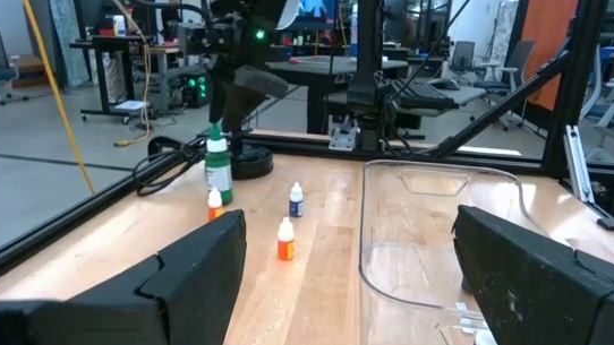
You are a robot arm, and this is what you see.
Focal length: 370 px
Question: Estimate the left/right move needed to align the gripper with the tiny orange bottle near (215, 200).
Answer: left 13.8 cm

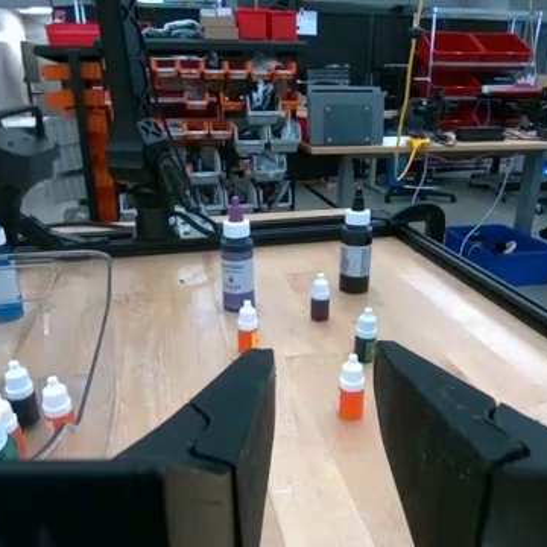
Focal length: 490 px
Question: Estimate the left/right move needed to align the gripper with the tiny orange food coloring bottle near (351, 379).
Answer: right 4.2 cm

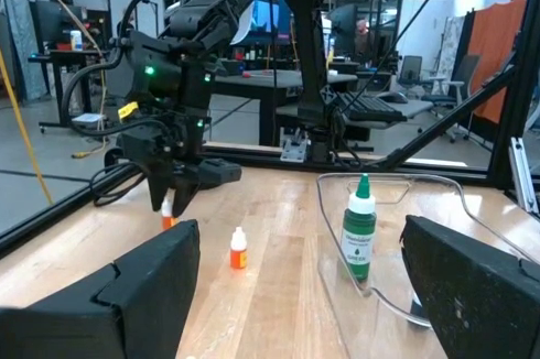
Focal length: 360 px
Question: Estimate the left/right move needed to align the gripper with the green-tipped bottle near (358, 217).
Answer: right 9.0 cm

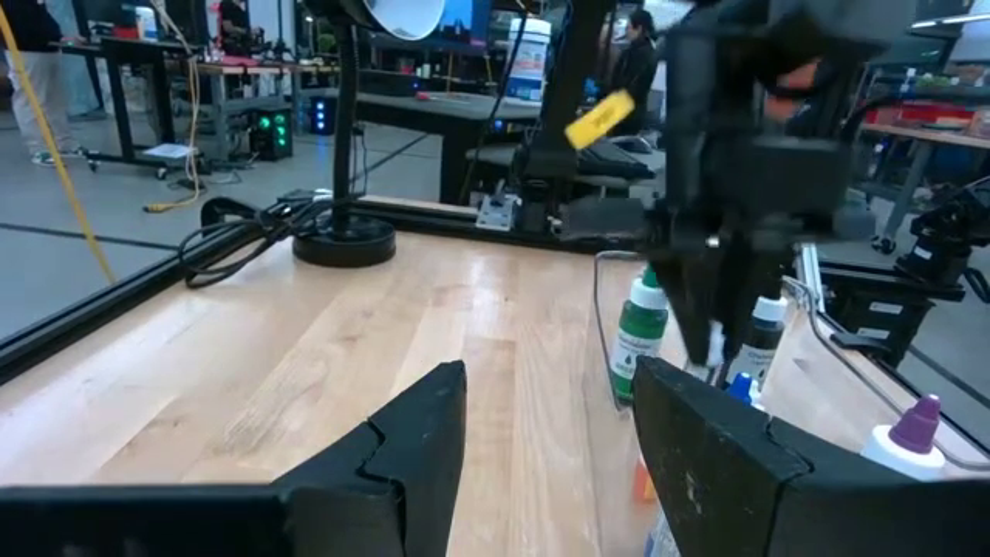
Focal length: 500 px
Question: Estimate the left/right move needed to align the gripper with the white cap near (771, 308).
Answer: right 15.4 cm

